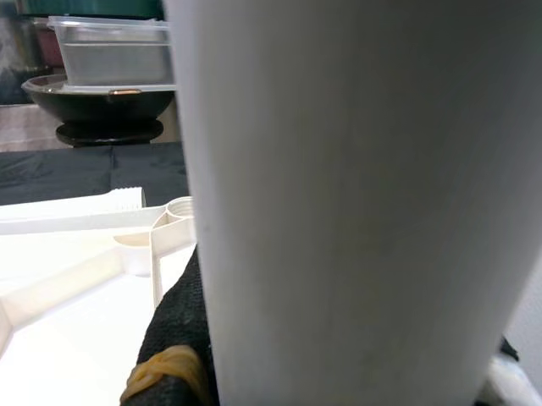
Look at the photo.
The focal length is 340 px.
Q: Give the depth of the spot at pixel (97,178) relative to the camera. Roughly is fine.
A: ~48cm
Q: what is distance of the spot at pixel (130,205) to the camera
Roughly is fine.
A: ~37cm
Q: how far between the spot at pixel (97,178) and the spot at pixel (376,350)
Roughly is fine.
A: ~50cm
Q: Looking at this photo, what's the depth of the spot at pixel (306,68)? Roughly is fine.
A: ~4cm
